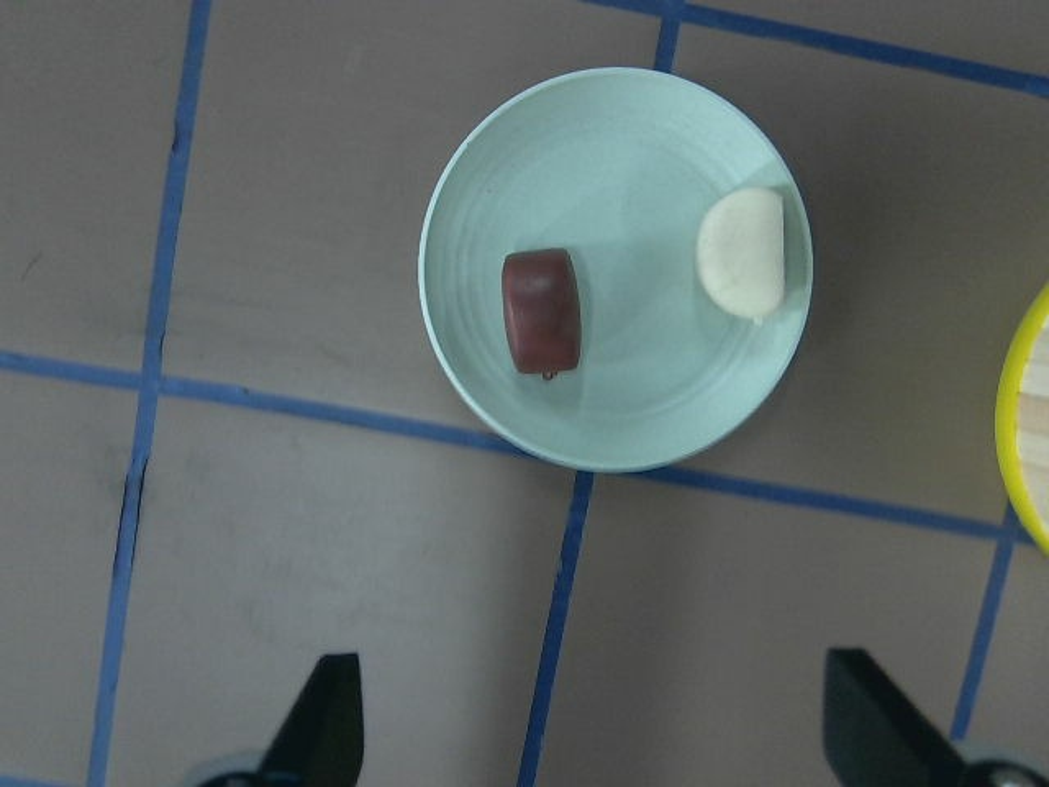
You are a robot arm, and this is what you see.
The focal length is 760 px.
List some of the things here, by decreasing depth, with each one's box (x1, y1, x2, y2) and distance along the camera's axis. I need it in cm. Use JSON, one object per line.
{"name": "light green plate", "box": [420, 69, 813, 471], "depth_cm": 41.0}
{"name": "white oval object", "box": [697, 187, 785, 320], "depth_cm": 39.1}
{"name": "dark red sausage piece", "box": [502, 249, 582, 379], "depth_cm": 38.3}

